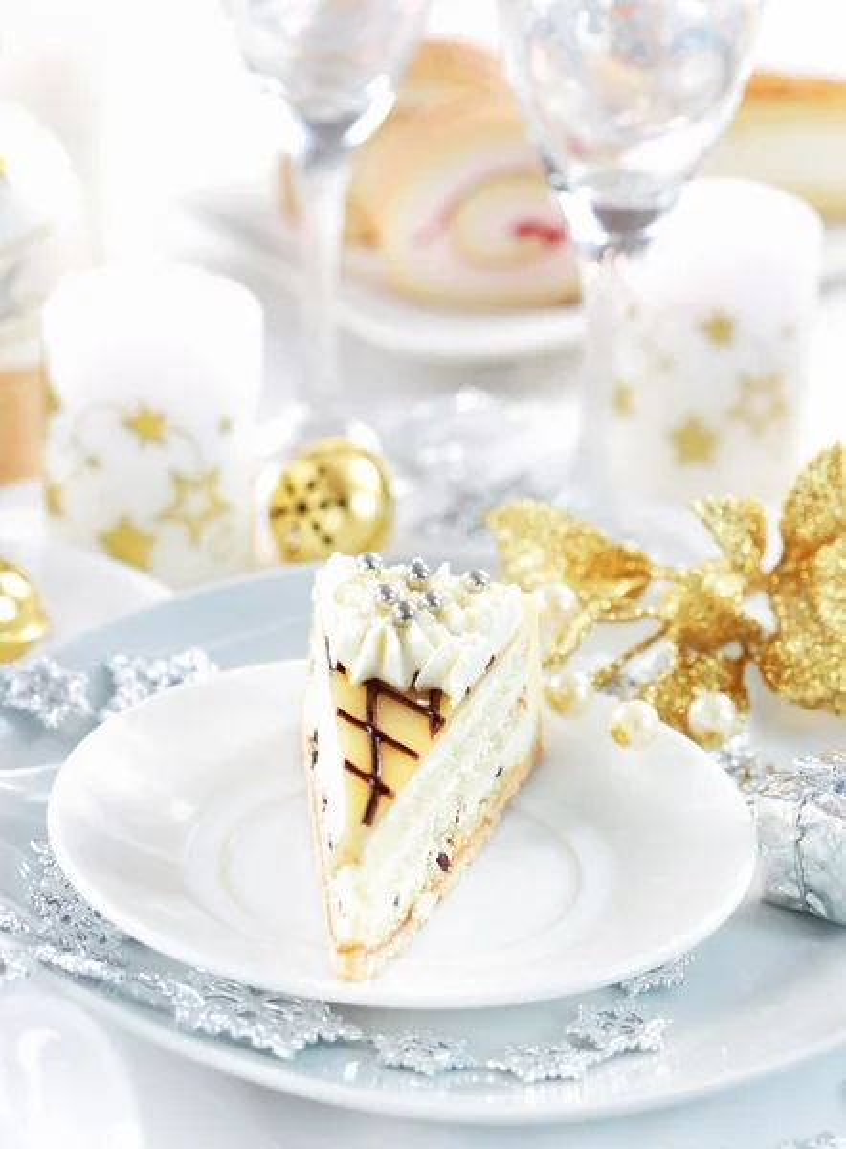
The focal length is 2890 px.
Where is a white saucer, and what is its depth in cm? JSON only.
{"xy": [490, 943], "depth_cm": 60.5}
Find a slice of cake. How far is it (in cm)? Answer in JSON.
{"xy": [412, 738], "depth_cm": 61.8}
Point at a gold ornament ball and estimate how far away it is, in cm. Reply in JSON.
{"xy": [330, 502], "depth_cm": 79.1}
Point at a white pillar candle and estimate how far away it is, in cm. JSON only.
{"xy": [152, 420], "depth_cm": 77.5}
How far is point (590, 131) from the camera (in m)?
0.761
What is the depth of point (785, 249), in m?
0.820
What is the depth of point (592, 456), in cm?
82.2
